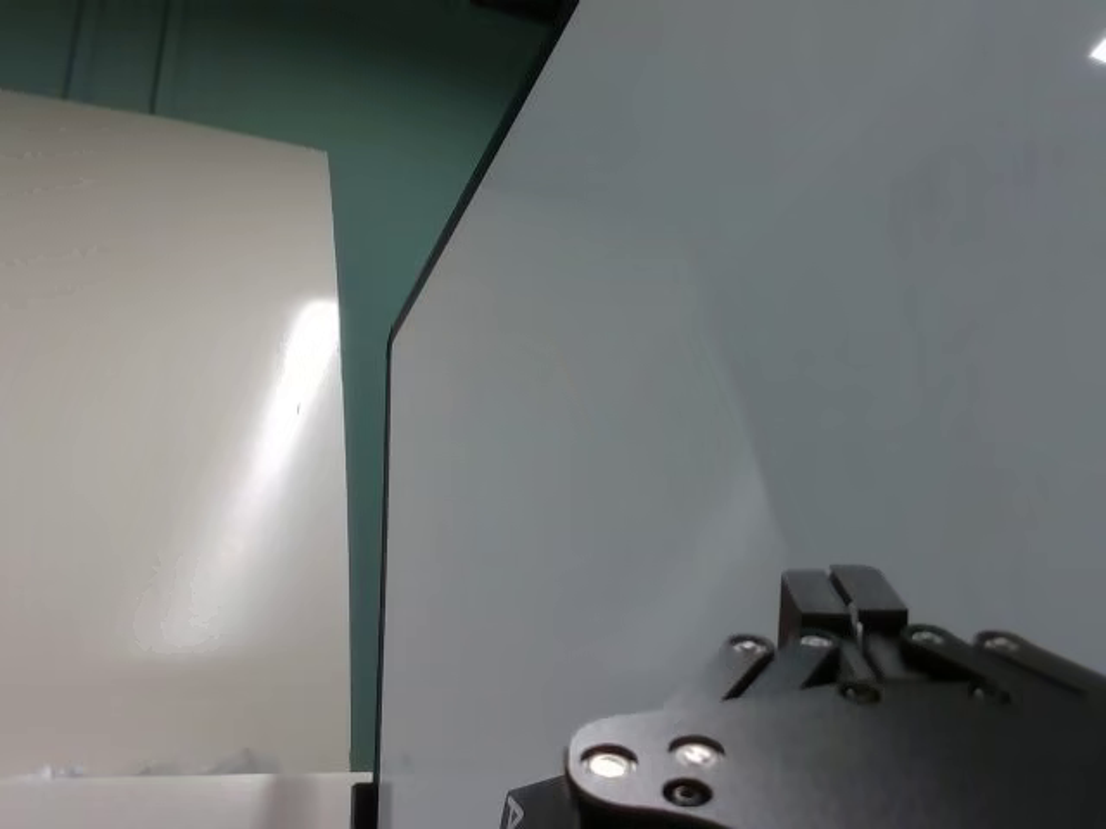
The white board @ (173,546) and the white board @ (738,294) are 1.017 metres apart.
